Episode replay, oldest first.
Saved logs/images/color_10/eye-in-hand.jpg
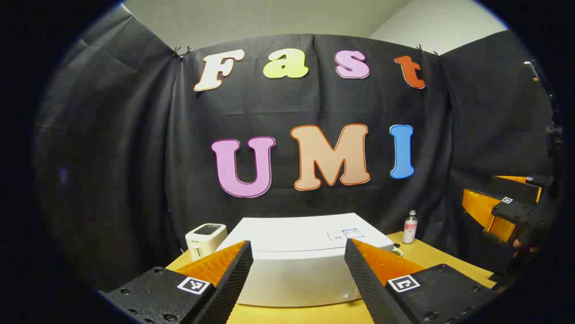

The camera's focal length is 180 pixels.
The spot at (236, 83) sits 31.5 inches from the camera.
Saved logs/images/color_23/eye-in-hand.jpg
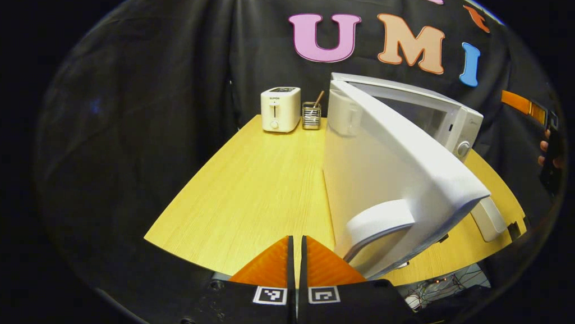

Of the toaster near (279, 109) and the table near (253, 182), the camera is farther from the toaster.
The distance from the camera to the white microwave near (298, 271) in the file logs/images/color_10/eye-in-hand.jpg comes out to 12.6 inches.
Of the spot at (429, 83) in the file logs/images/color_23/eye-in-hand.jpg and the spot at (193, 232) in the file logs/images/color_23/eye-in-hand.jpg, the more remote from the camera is the spot at (429, 83) in the file logs/images/color_23/eye-in-hand.jpg.
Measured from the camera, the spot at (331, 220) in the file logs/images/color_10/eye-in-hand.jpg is 21.1 inches away.
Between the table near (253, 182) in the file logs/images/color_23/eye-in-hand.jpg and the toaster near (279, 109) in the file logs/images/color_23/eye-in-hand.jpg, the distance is 11.9 inches.
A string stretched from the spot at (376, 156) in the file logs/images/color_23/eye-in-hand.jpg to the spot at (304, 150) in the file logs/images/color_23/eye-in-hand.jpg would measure 15.1 inches.
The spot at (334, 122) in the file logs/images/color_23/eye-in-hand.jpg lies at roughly 12.1 inches from the camera.
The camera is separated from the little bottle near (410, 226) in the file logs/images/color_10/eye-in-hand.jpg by 23.3 inches.
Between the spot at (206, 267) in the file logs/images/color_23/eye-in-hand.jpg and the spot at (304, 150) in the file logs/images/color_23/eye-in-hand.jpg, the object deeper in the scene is the spot at (304, 150) in the file logs/images/color_23/eye-in-hand.jpg.
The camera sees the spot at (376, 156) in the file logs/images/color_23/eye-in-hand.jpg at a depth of 5.8 inches.
